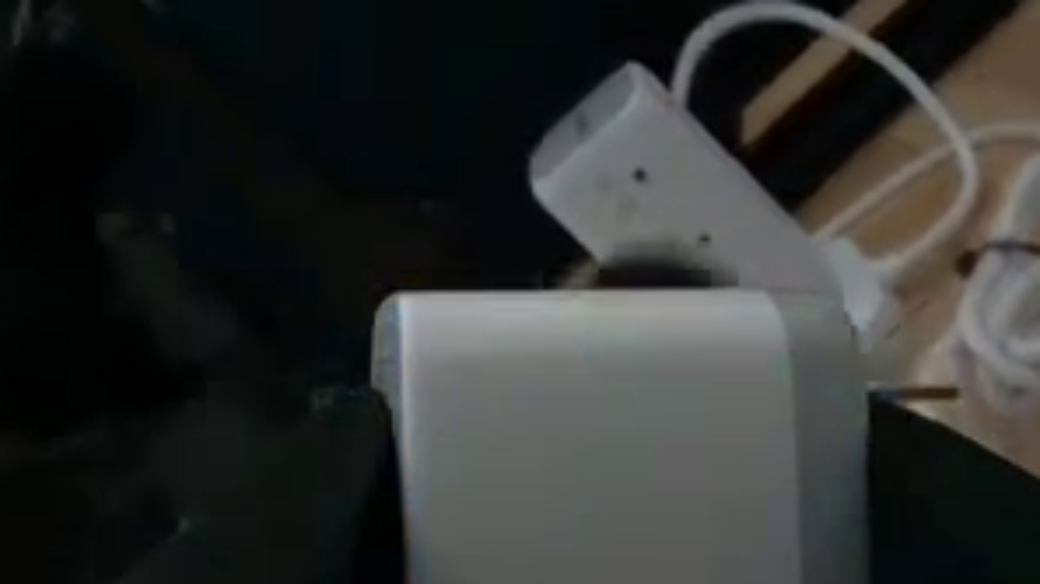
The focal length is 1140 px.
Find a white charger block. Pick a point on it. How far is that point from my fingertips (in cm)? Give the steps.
Where the fingertips would meet: at (600, 436), depth ≈ 11.0 cm
White charger block: at (632, 421), depth ≈ 8.9 cm
Forward = object depth - fingertip depth = 8.9 - 11.0 = -2.1 cm
Right of the fingertips ≈ 0.1 cm
Down from the fingertips ≈ -0.5 cm
Distance = sqrt(forward^2 + right^2 + down^2) = sqrt((-2.1)^2 + 0.1^2 + (-0.5)^2) = 2.2 cm
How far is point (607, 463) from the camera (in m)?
0.088
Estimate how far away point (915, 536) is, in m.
0.081
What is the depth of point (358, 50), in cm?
100.3
